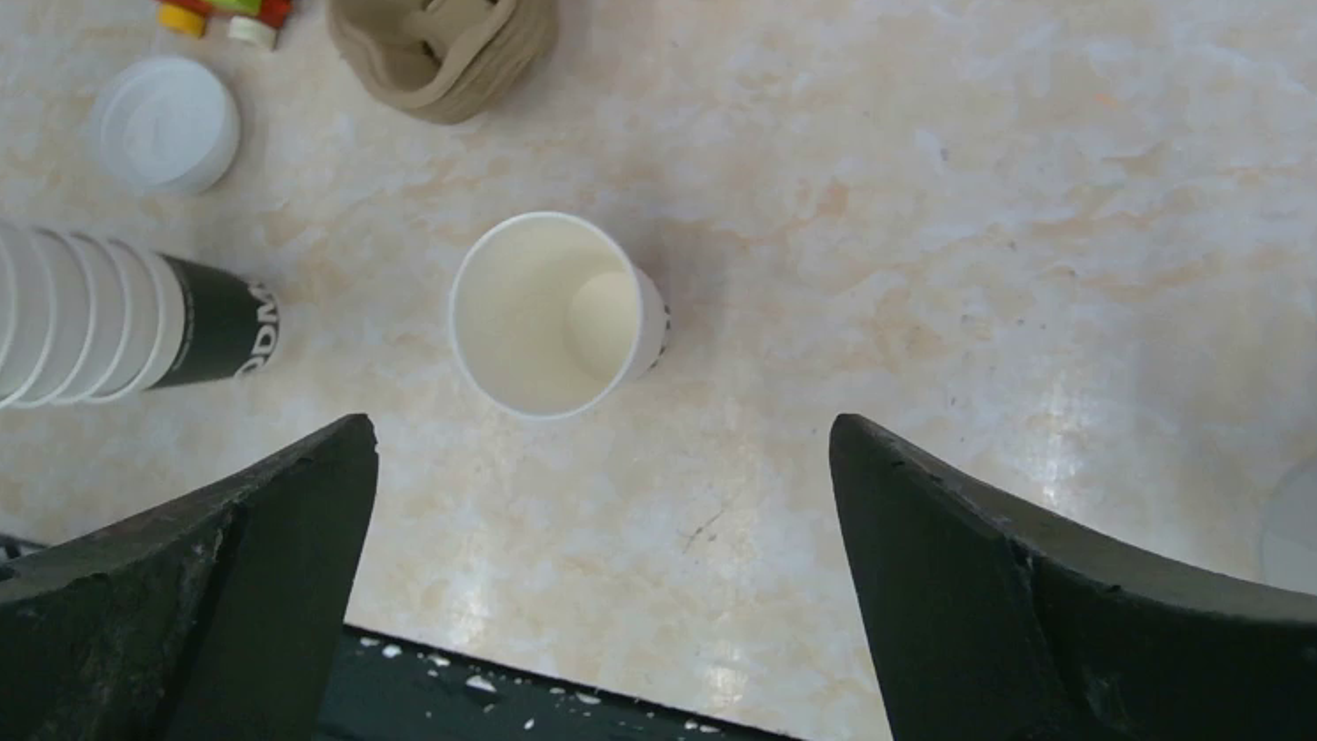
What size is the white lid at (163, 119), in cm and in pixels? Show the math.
Actual size: about 9.1 cm
Endpoints: (163, 57), (163, 191)
Size in the image = 191 - 57 = 134 px
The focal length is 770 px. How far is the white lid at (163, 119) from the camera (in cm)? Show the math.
Depth = focal length * actual size / size in the image = 770 * 9.1 / 134 = 52.3 cm
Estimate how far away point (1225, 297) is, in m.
0.34
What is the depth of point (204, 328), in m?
0.42
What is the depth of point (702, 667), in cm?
40.4
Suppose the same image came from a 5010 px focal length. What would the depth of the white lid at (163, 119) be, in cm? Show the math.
Depth = focal length * actual size / size in the image = 5010 * 9.1 / 134 = 340.2 cm
